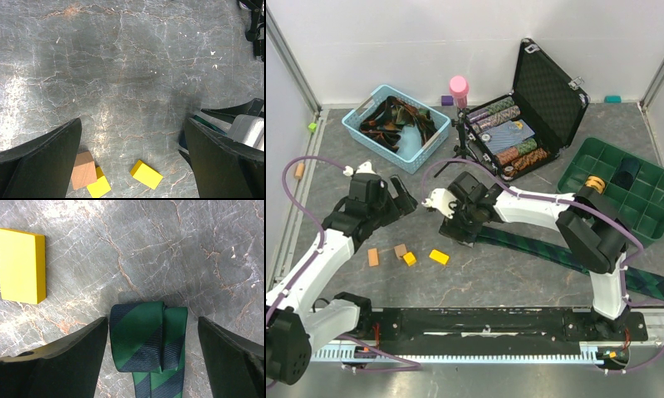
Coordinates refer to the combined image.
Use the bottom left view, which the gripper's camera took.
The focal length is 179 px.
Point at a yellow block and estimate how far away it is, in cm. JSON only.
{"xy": [19, 266], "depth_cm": 12.2}
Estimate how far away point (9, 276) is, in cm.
12.4
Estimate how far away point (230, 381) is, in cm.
8.6
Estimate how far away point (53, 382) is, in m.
0.068
